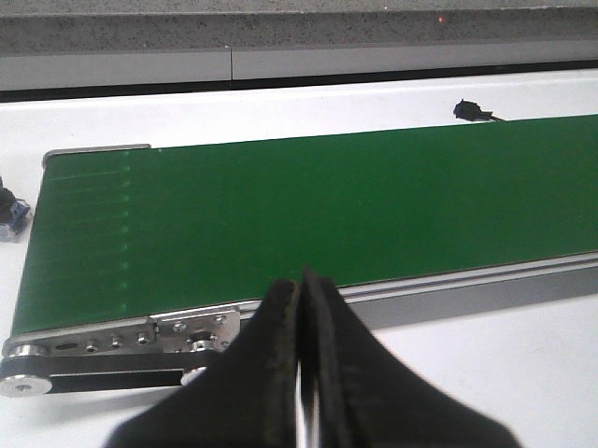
Question: Tell me: the spot at pixel x=145, y=296 or the spot at pixel x=321, y=53, which is nearer the camera? Return JSON.
Answer: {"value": "spot at pixel x=145, y=296"}

Question: What distance is there between the spot at pixel x=111, y=115 and the spot at pixel x=399, y=112 in cm? Return JSON.
Answer: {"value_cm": 32.4}

Question: please estimate depth for the spot at pixel x=322, y=66
Measure in cm. Return JSON.
Answer: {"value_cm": 55.5}

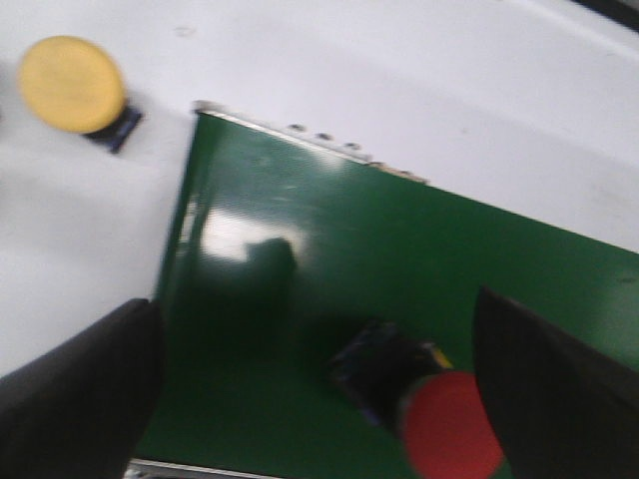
Question: Tell me: the spot at pixel x=301, y=411 or the spot at pixel x=520, y=193, which is nearer the camera? Return JSON.
Answer: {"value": "spot at pixel x=301, y=411"}

Question: What distance is there between the spot at pixel x=102, y=454 and the spot at pixel x=14, y=188 in cm? Return JSON.
Answer: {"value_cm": 21.4}

Question: please estimate depth for the spot at pixel x=14, y=188
Measure in cm. Return JSON.
Answer: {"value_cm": 25.1}

